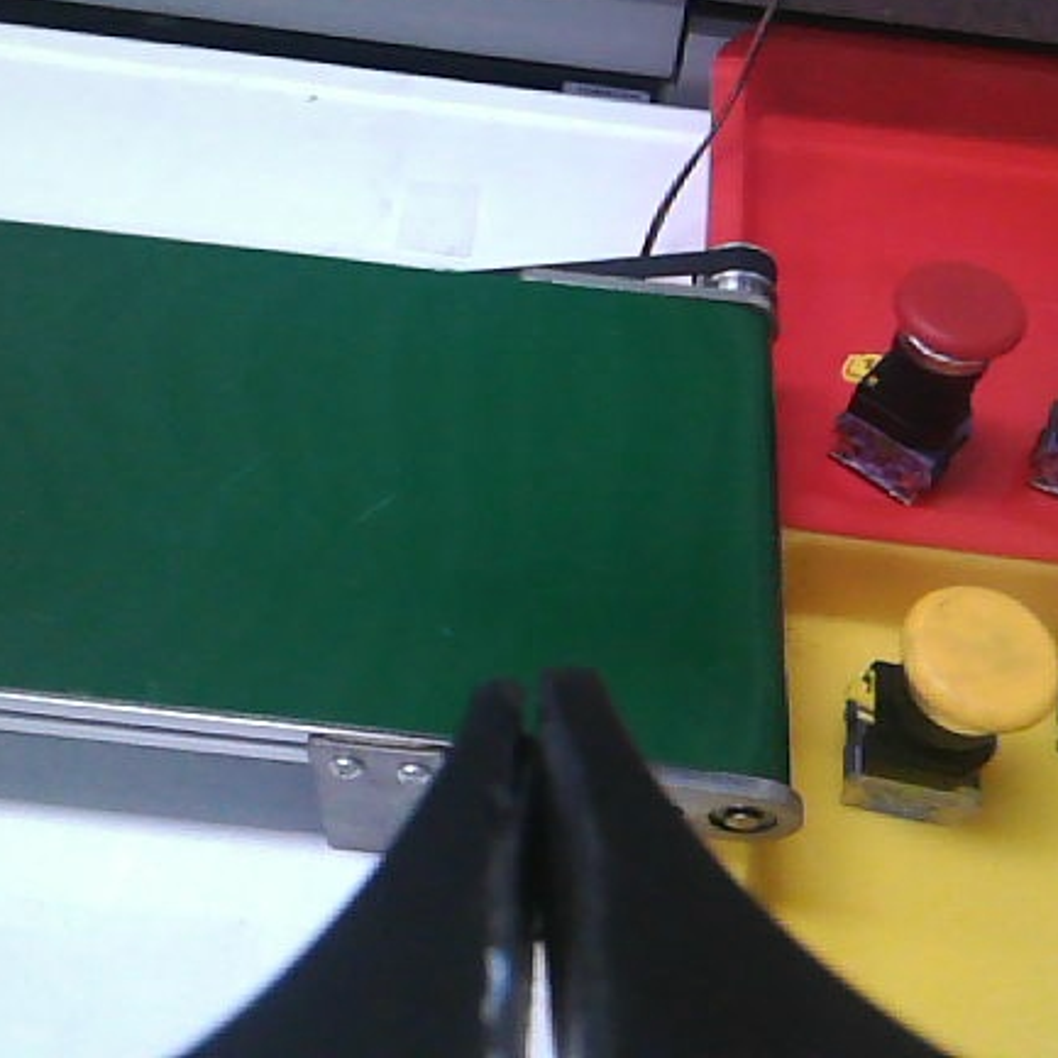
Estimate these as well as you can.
(1) Trimming one side off the image so that the round yellow mushroom-cap push button at (x=981, y=660) stays in, which side goes, the left or right?
Solution: left
(2) After turning this image 90 degrees to the left, is the round yellow mushroom-cap push button at (x=981, y=660) in the bottom or top half?
Solution: top
